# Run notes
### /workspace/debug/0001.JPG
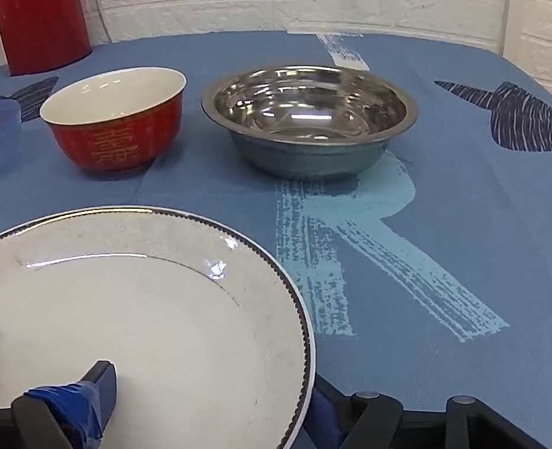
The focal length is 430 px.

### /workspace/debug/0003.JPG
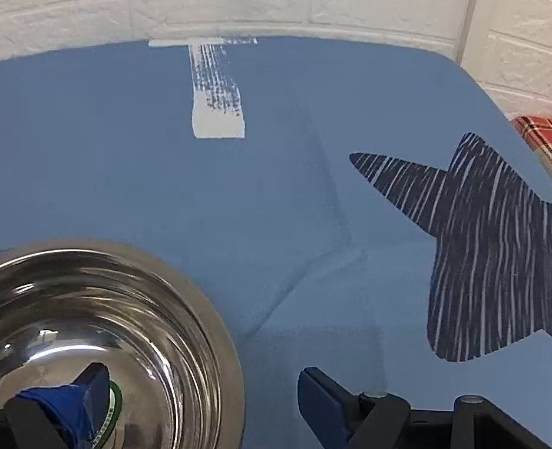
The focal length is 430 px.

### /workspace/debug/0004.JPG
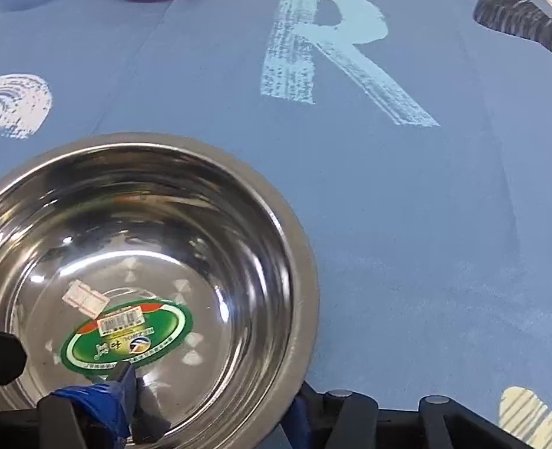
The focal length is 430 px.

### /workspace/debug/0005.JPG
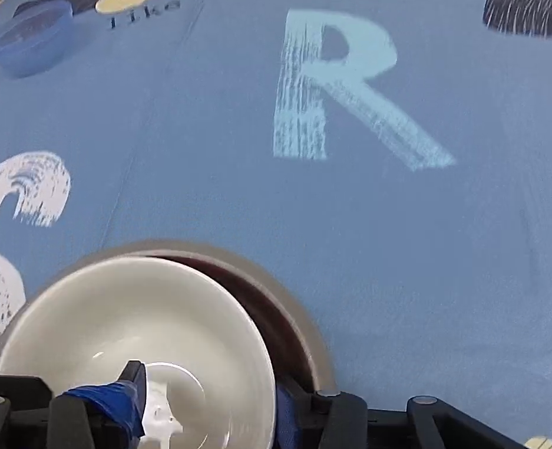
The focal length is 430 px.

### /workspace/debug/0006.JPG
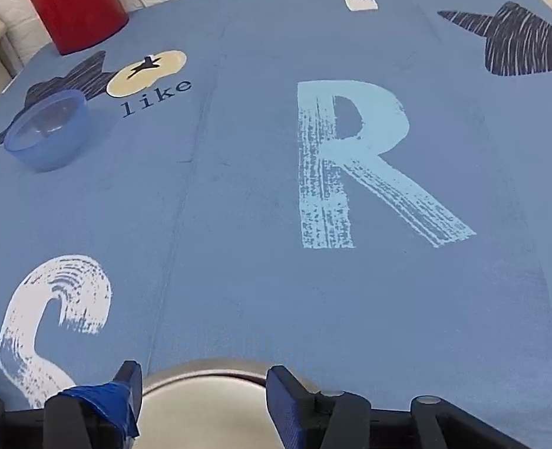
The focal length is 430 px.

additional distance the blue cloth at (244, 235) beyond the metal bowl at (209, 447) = 11.3 centimeters
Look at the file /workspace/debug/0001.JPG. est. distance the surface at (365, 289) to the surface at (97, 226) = 13.3 centimeters
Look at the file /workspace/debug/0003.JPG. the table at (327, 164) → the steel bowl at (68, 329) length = 20.3 centimeters
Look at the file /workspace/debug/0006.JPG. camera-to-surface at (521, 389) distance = 20.3 centimeters
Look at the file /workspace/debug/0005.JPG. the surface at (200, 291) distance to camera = 13.9 centimeters
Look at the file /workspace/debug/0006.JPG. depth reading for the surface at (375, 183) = 31.9 centimeters
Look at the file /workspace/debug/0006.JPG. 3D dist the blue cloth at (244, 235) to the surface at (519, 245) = 19.1 centimeters
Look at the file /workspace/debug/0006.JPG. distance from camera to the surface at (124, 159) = 40.2 centimeters
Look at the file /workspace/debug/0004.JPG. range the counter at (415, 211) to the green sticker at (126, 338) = 15.7 centimeters
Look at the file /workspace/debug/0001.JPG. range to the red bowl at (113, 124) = 26.0 centimeters
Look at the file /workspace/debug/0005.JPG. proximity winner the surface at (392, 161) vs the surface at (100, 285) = the surface at (100, 285)
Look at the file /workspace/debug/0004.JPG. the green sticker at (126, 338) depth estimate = 17.3 centimeters
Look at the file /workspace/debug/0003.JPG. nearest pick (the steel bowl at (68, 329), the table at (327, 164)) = the steel bowl
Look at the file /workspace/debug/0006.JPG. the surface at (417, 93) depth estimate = 38.1 centimeters
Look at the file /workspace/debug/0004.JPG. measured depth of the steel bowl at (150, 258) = 18.6 centimeters
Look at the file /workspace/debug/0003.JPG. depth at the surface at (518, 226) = 27.9 centimeters
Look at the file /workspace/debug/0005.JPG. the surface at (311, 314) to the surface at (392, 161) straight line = 11.5 centimeters
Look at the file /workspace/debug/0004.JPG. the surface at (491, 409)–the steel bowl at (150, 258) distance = 16.7 centimeters
